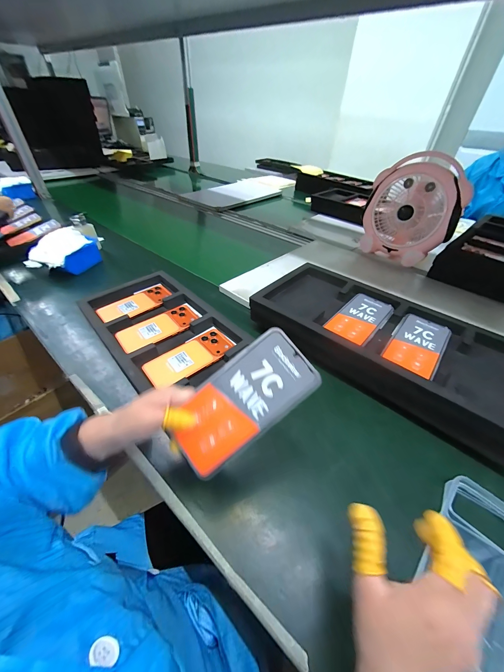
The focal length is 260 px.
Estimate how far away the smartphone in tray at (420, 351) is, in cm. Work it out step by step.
Opposite edges: (392, 332), (442, 356)
Actual size parallel to the image plane ≈ 9.5 cm
Apparent size = √((442 - 392)² + (356 - 332)²) = 55 px
Distance from the camera = focal length · actual size / apparent size = 260 · 9.5 / 55 = 44.9 cm
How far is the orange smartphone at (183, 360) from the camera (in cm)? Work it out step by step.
Opposite edges: (149, 380), (228, 337)
Actual size parallel to the image plane ≈ 17.2 cm
Apparent size = √((228 - 149)² + (380 - 337)²) = 90 px
Distance from the camera = focal length · actual size / apparent size = 260 · 17.2 / 90 = 49.7 cm
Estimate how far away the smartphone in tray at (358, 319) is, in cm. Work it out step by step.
Opposite edges: (323, 326), (393, 307)
Actual size parallel to the image plane ≈ 13.9 cm
Apparent size = √((393 - 323)² + (326 - 307)²) = 73 px
Distance from the camera = focal length · actual size / apparent size = 260 · 13.9 / 73 = 49.5 cm
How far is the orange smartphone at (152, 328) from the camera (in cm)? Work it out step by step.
Opposite edges: (120, 345), (198, 312)
Actual size parallel to the image plane ≈ 18.0 cm
Apparent size = √((198 - 120)² + (345 - 312)²) = 85 px
Distance from the camera = focal length · actual size / apparent size = 260 · 18.0 / 85 = 55.1 cm
